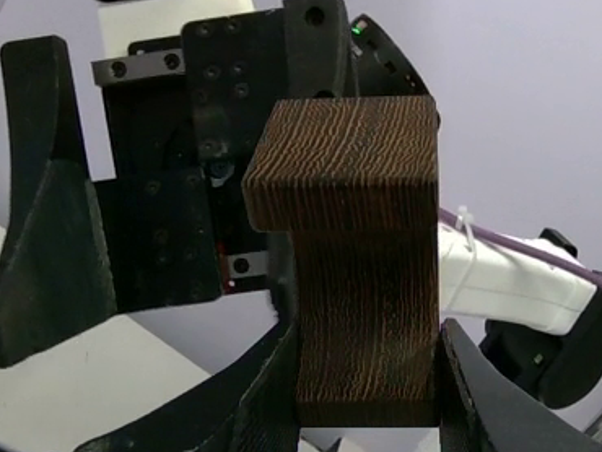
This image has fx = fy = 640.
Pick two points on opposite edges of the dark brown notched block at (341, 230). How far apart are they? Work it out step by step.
True size ≈ 6.2 cm
Opposite edges: (340, 100), (343, 425)
Size in pixels = √((343 - 340)² + (425 - 100)²) = 325 px
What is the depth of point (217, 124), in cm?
23.0
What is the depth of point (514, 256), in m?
0.444
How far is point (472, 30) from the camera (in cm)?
82.4
